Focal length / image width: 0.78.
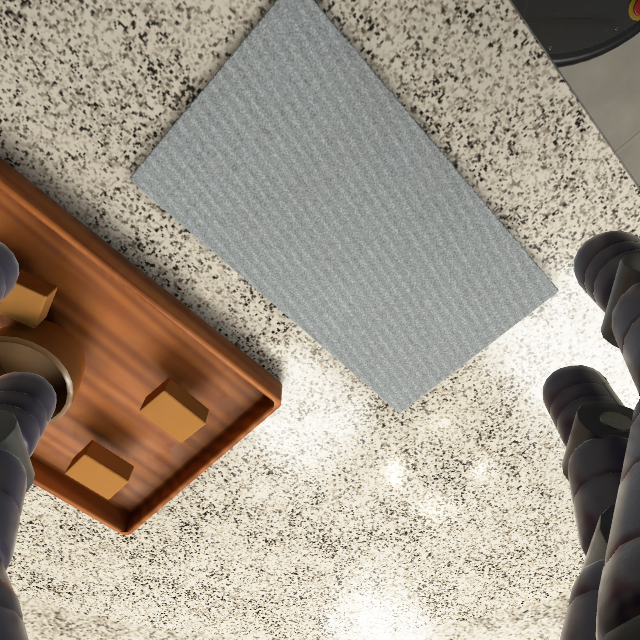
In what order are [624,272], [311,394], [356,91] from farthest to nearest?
[311,394] → [356,91] → [624,272]

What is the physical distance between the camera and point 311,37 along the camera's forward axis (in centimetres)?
43.6

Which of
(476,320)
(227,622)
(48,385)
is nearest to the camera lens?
(48,385)

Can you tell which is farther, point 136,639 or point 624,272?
point 136,639

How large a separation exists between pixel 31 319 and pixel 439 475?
520mm

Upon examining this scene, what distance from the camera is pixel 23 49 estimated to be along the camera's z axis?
0.442 meters

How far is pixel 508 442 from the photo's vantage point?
656 mm

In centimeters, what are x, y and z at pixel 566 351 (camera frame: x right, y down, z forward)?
(28.9, 3.7, 59.6)

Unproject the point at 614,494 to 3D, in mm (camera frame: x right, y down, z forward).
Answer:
(65, 39, 113)

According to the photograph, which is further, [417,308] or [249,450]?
[249,450]

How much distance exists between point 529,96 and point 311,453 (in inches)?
18.48

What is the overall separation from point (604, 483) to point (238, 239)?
1.450 ft

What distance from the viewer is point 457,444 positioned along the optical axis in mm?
655

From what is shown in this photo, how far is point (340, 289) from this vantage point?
1.784ft

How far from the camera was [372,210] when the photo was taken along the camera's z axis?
19.92 inches

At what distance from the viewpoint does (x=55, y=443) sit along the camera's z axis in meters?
0.628

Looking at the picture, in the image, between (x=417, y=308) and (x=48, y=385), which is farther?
(x=417, y=308)

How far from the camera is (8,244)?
51.2 centimetres

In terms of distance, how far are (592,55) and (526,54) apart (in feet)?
2.537

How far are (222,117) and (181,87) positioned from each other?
0.145 feet

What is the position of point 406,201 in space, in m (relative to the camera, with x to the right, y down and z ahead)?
(0.086, -0.117, 0.503)

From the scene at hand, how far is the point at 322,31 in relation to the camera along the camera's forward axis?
43.5 centimetres

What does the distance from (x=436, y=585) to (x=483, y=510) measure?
6.53 inches
